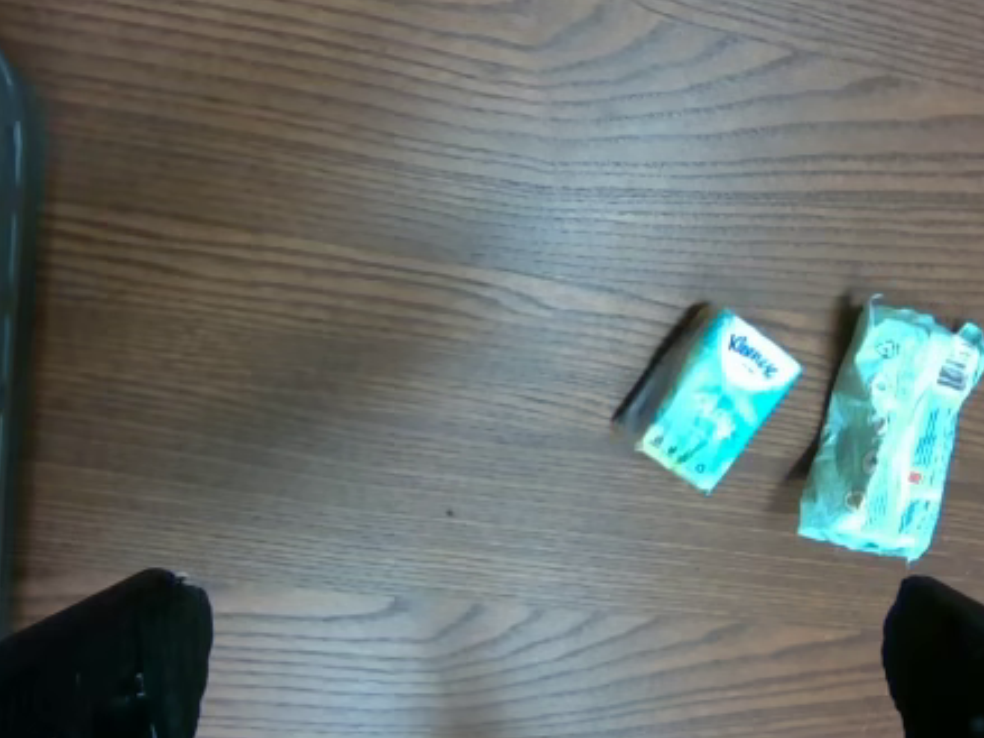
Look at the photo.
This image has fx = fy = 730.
### Distance from the end of the fingers to the teal packet located at x=913, y=366, please. (in centimetres) Tell me briefly.
Around 30.5cm, I'd say.

